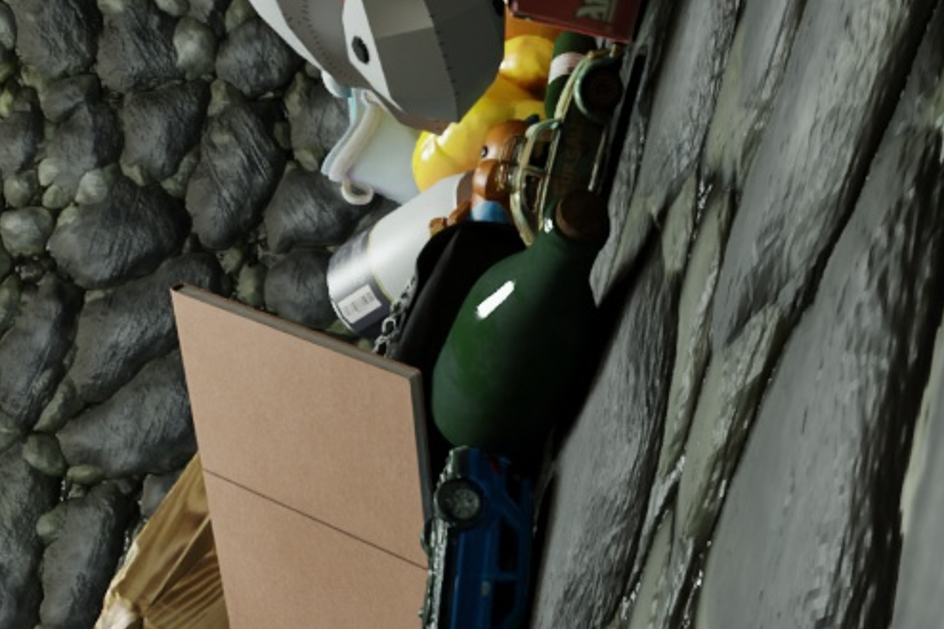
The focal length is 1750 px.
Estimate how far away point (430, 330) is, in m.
0.791
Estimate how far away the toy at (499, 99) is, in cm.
106.1
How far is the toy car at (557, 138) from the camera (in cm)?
77.1
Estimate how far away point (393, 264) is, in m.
0.951
